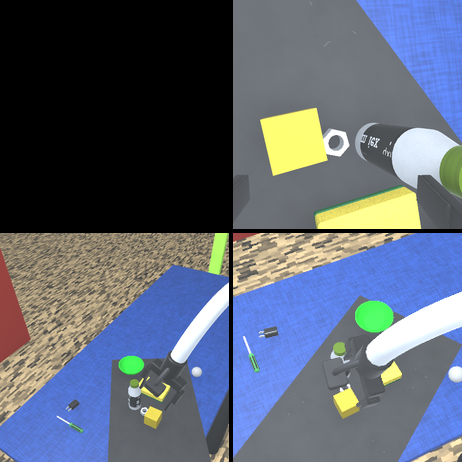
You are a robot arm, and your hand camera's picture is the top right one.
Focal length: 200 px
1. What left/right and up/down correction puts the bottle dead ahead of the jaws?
Right: 5.8 cm, up: 1.5 cm
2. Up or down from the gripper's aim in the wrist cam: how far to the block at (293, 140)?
Up: 1.6 cm
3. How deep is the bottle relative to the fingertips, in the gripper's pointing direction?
1.0 cm
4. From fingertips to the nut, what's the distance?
9.3 cm
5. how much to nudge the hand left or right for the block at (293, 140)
Left: 3.2 cm
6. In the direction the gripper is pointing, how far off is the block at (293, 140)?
4.4 cm
